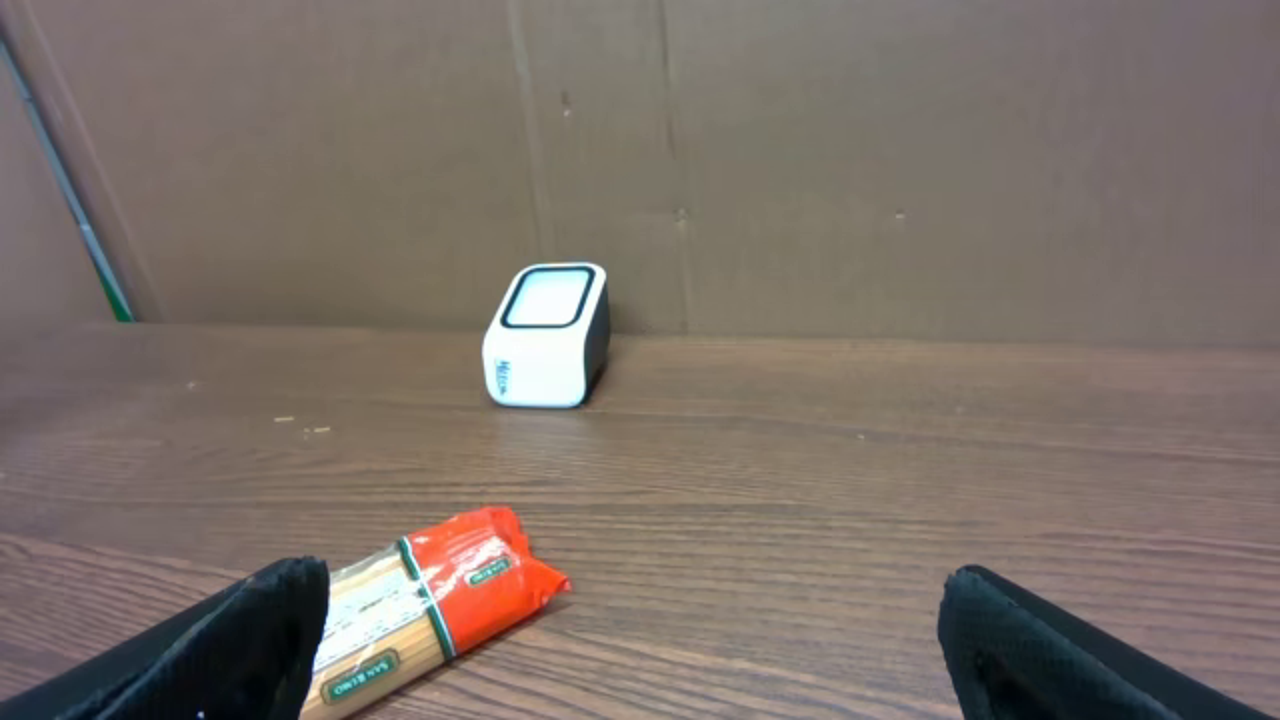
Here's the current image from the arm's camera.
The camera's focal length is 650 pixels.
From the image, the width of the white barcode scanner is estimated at 4.2 inches.
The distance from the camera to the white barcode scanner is 21.2 inches.
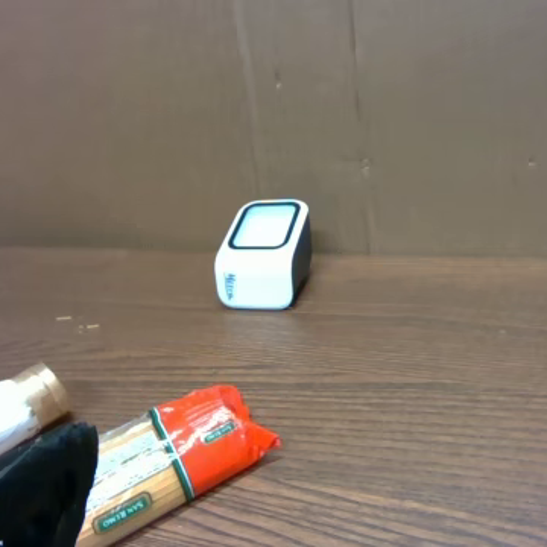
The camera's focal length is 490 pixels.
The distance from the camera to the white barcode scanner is 21.2 inches.
